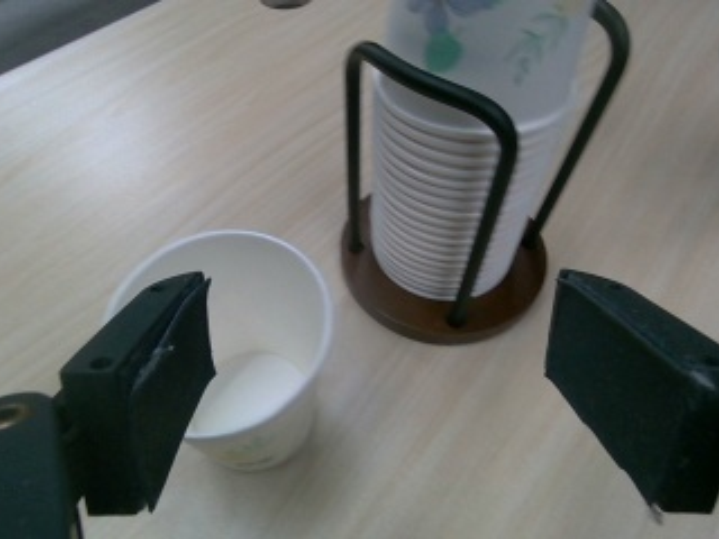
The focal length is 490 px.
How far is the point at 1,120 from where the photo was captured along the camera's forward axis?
328 mm

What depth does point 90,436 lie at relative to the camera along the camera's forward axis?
65 mm

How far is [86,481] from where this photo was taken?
6.7cm

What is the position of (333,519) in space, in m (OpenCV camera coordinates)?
(-0.010, 0.099, 0.191)

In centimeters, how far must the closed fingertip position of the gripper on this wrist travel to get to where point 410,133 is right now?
8.1

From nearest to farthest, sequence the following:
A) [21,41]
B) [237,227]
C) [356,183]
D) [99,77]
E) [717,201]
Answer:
[356,183]
[237,227]
[717,201]
[99,77]
[21,41]

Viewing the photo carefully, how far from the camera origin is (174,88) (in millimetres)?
354

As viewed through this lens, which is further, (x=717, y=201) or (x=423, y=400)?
(x=717, y=201)

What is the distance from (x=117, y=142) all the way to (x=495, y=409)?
28.3 centimetres

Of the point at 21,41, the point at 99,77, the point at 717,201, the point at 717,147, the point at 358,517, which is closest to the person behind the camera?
the point at 358,517

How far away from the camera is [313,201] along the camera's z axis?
29.2cm

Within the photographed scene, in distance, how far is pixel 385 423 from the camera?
0.215 meters

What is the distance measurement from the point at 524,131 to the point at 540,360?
11.9 centimetres

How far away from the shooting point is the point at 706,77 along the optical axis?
0.384 meters

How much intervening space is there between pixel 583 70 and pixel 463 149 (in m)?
0.284

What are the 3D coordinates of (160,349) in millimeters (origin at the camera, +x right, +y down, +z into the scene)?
(-32, 13, 76)

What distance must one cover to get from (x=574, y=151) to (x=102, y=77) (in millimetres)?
339

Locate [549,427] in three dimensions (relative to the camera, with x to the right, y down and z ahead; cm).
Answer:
(8.3, 6.9, 21.7)

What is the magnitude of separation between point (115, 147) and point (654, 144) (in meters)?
0.359

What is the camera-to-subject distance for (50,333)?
0.232 metres

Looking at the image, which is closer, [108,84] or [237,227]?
[237,227]

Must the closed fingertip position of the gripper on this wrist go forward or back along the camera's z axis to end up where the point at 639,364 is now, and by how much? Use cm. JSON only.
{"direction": "back", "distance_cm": 3.9}

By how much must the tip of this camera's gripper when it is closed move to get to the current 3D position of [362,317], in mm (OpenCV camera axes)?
(-2, 17, 132)

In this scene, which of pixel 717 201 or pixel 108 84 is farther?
pixel 108 84

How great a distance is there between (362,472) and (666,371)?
15.5cm

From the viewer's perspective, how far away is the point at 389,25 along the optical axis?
15.9 centimetres

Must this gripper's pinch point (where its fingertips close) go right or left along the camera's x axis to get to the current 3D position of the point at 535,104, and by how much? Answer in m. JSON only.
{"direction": "right", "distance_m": 0.052}
